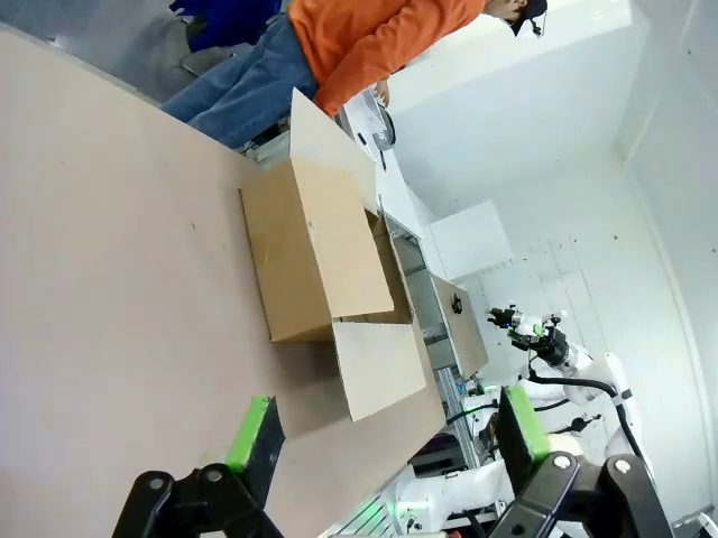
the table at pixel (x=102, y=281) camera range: 0.3m.
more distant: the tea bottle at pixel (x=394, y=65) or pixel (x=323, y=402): Not in this picture.
